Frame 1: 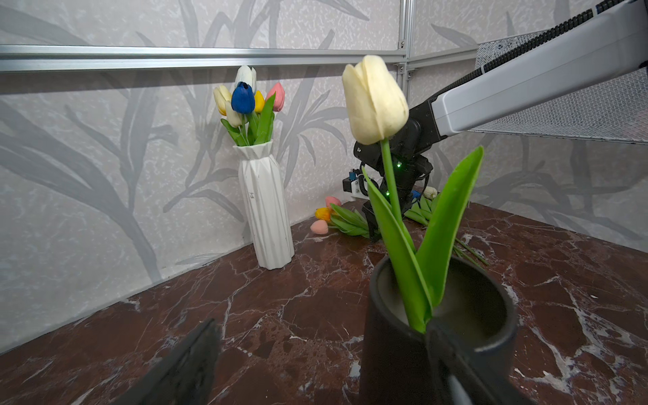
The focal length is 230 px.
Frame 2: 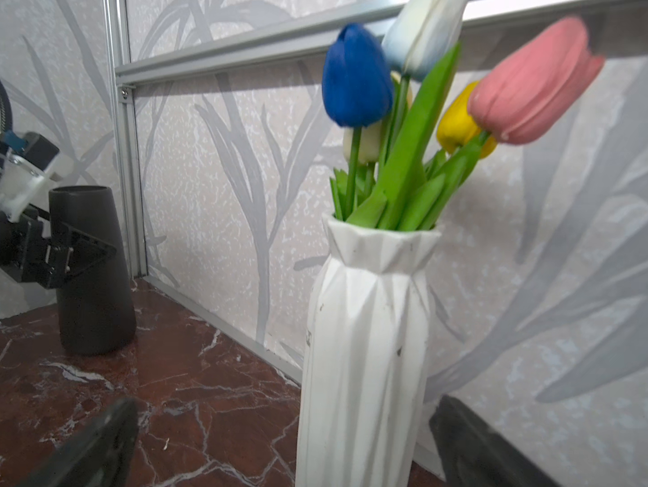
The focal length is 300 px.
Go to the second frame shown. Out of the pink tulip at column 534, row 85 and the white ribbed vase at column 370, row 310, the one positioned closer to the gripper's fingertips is the white ribbed vase.
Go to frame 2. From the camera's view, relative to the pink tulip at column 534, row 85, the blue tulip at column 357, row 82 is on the left.
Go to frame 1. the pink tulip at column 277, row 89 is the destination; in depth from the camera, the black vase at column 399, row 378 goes farther
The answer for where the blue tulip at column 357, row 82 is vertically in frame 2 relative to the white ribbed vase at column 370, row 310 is up.
